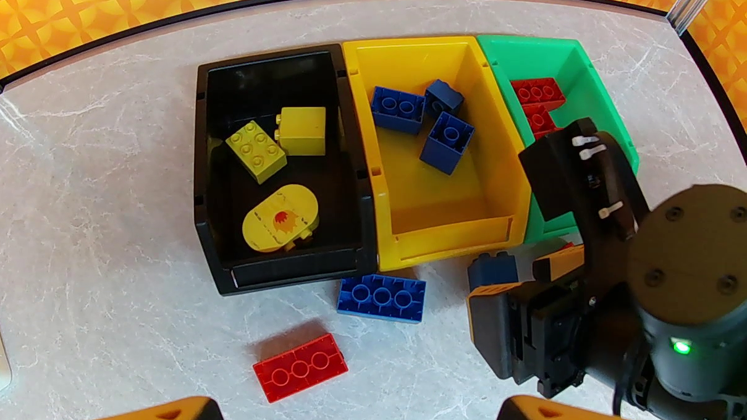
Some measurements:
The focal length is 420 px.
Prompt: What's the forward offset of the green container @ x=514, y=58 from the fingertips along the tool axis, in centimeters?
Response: 31.3 cm

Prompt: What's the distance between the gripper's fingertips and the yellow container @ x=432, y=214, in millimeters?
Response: 273 mm

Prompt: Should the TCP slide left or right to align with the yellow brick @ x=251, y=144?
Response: left

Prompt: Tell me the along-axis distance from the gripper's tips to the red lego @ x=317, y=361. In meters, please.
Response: 0.146 m

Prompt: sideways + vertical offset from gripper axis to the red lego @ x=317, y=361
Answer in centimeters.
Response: left 1.2 cm / down 15.0 cm

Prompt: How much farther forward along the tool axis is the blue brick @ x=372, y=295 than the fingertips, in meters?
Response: 0.181 m

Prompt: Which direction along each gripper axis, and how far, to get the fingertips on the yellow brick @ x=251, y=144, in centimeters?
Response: left 6.7 cm / down 2.8 cm / forward 27.9 cm

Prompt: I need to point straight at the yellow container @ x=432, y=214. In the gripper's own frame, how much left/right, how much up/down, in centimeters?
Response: right 8.7 cm / down 8.2 cm

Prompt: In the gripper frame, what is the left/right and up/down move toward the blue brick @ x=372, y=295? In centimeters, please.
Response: right 3.0 cm / down 11.5 cm

